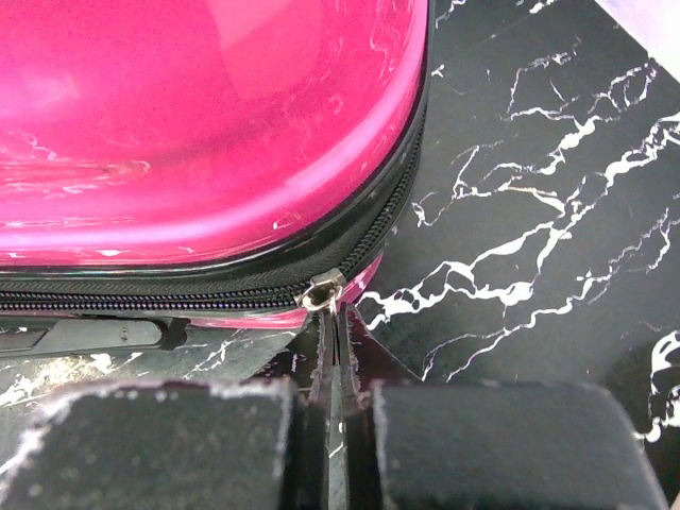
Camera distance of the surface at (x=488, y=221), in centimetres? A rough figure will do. Approximately 26 centimetres.
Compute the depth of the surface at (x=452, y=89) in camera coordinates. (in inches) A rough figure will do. Approximately 11 inches.
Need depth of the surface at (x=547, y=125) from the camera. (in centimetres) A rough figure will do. Approximately 28 centimetres.
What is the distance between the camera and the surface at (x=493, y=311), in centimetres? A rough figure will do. Approximately 25 centimetres.
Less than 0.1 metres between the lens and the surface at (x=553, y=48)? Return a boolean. False
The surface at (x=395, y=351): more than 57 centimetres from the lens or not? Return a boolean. False
